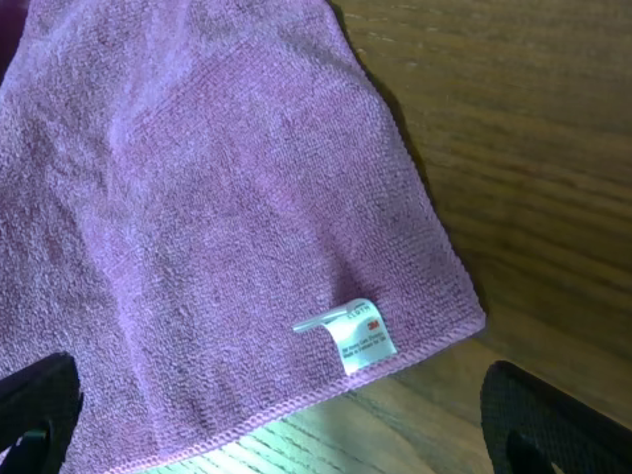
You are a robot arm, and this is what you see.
Relative to where the hand is now, is the white tag at column 353, row 322 left or right?
Right
Relative to where the hand is now, is the purple cloth at column 183, row 203 left or right?
Left
The white tag at column 353, row 322: how far in front of the fingers, along the direction the hand points?
5.4 centimeters
What vertical jog, in the end effector's frame, puts the fingertips in line with the purple cloth at column 183, row 203?
0.7 centimeters up
